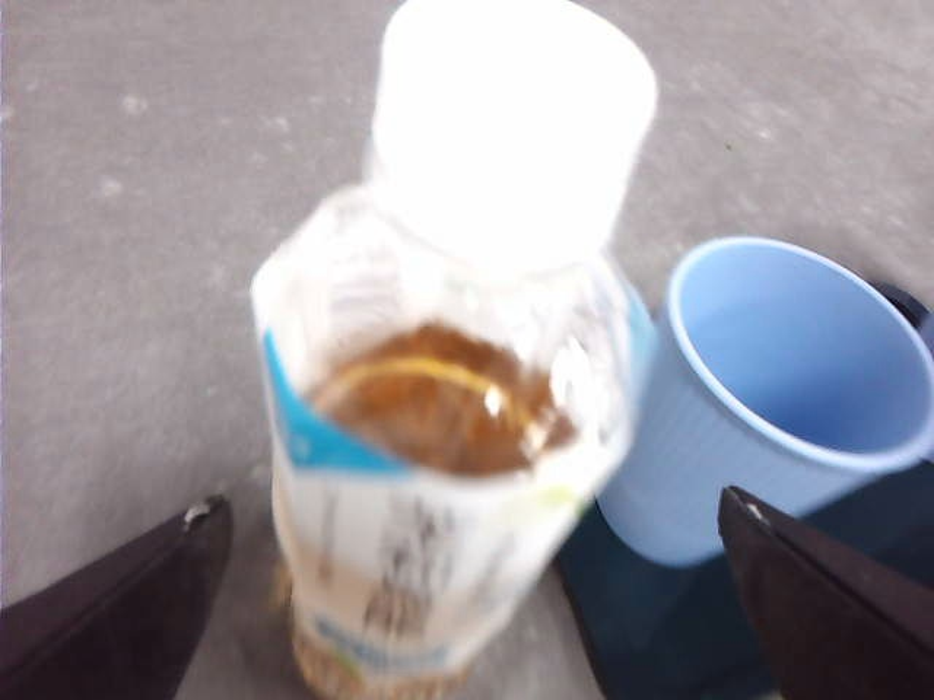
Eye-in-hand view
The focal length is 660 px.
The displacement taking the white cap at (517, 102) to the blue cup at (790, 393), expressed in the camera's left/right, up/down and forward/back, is 10.9 centimetres right, 4.6 centimetres down and 16.0 centimetres forward.
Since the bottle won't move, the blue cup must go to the left in the image to meet it.
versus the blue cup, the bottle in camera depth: closer
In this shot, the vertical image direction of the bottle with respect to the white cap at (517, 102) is down.
